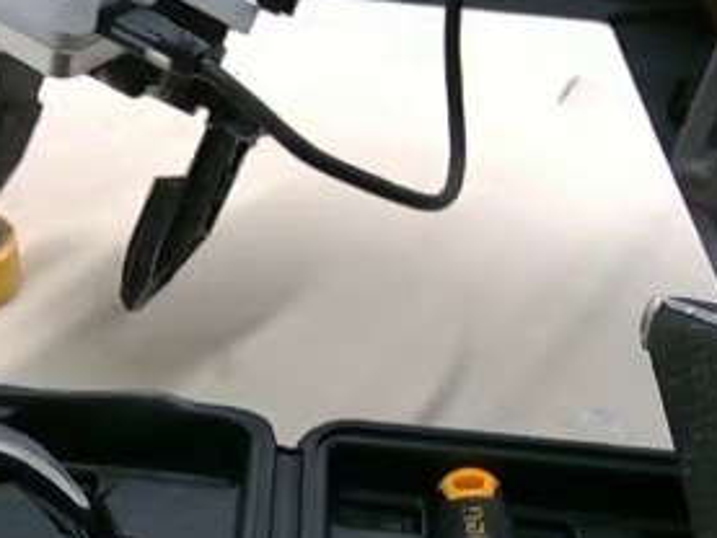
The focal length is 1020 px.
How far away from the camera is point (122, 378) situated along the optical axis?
380mm

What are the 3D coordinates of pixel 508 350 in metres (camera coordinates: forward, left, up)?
(0.434, -0.062, -0.035)

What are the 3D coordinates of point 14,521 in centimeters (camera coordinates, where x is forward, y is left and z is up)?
(28.5, 10.2, -7.4)

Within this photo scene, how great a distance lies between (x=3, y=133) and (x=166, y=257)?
0.086 metres

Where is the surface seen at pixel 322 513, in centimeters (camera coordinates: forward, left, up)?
(30.0, 1.1, -7.3)

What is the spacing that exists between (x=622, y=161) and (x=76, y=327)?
342mm

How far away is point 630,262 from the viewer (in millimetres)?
512

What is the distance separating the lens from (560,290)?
0.483 meters

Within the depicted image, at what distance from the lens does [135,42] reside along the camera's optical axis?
0.977ft

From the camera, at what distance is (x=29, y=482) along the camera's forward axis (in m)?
0.294

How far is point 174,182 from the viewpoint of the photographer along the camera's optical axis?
1.206 ft

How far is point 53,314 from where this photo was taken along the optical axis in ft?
1.375

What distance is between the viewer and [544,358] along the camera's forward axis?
431 mm

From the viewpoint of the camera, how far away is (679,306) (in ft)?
0.335
